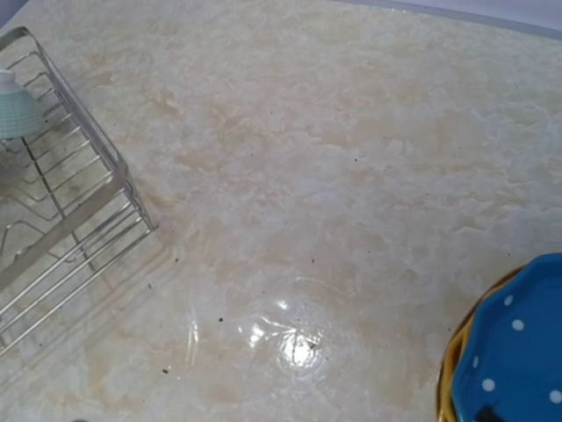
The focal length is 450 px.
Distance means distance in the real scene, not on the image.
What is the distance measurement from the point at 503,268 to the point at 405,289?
81mm

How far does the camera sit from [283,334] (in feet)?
1.10

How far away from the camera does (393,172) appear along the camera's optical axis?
1.276ft

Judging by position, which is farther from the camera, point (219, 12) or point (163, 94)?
point (219, 12)

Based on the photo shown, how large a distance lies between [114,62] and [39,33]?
21.1 cm

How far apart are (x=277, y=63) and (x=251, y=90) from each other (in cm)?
4.7

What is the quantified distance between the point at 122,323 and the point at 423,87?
0.36 meters

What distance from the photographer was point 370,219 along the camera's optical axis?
0.37m

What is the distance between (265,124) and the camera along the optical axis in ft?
1.46

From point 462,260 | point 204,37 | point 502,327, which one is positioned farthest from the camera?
point 204,37

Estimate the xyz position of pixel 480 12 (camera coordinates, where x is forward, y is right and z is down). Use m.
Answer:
(0.477, 0.242, -0.235)

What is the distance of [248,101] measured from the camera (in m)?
0.47

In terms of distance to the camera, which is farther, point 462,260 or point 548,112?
point 548,112

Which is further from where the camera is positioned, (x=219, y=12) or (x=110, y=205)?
(x=219, y=12)

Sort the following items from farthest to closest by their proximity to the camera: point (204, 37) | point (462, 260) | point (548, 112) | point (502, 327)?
1. point (204, 37)
2. point (548, 112)
3. point (462, 260)
4. point (502, 327)

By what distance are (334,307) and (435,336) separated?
0.262 feet

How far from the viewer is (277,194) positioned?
400 mm

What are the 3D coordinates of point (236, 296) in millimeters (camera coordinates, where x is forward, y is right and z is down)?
(359, -32, 69)

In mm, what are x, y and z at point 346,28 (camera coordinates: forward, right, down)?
(497, 81, -213)

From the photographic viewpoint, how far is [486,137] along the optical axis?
0.39 m

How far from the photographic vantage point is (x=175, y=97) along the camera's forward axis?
49.2 cm

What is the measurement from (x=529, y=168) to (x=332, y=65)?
229mm

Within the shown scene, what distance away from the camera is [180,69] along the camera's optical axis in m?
0.52
